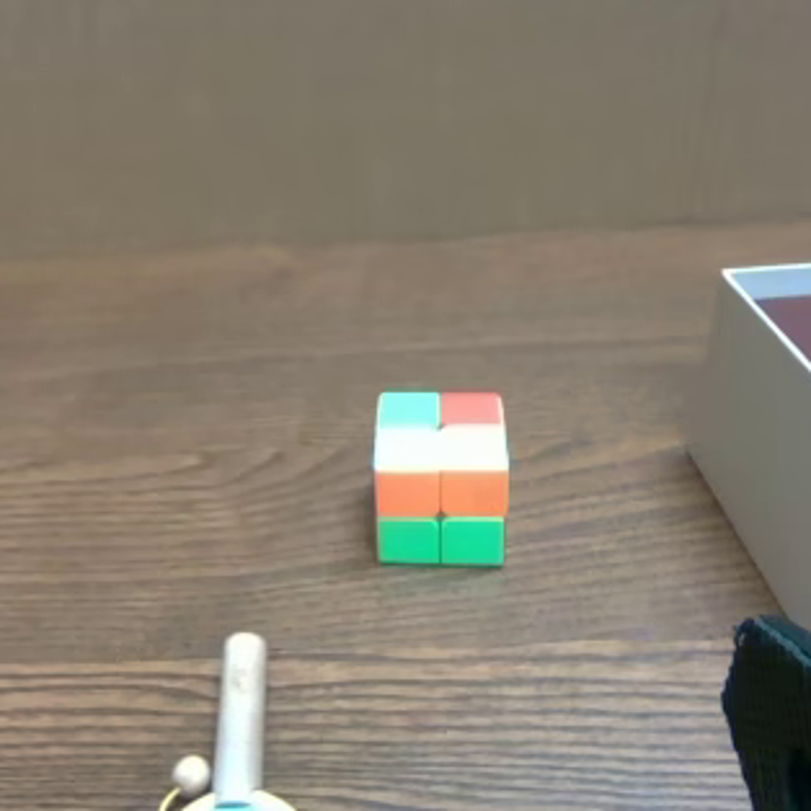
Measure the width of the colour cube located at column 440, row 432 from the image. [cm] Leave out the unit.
4.8

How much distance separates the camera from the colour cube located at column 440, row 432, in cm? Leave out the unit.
32.0

